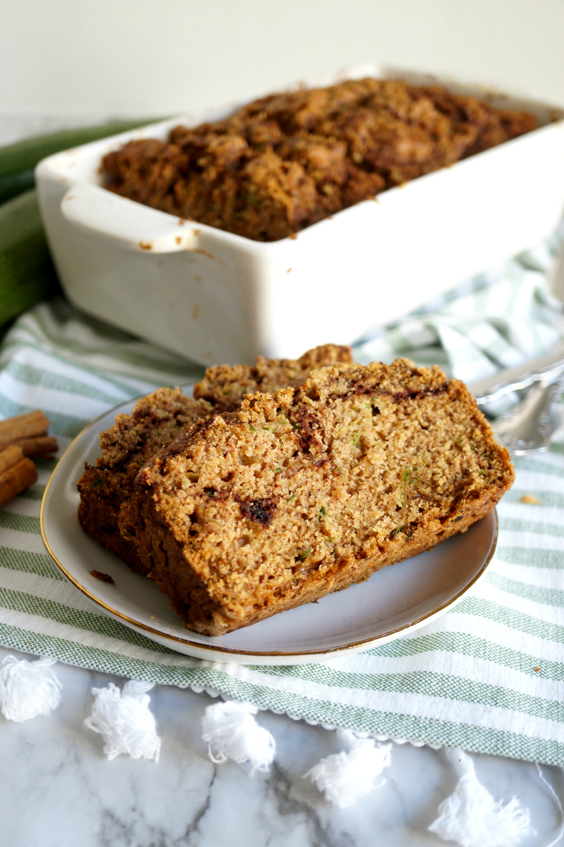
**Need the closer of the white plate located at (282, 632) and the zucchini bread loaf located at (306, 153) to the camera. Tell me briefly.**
The white plate is nearer.

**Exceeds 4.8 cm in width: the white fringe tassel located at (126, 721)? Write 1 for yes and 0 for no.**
0

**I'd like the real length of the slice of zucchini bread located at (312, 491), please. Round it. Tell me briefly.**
Approximately 12 cm.

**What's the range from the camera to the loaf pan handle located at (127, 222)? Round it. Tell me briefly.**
Maybe 44 cm.

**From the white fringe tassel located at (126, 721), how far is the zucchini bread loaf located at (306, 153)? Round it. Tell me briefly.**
Best guess: 25 cm.

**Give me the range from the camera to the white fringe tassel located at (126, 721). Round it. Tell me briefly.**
Depth: 34 cm.

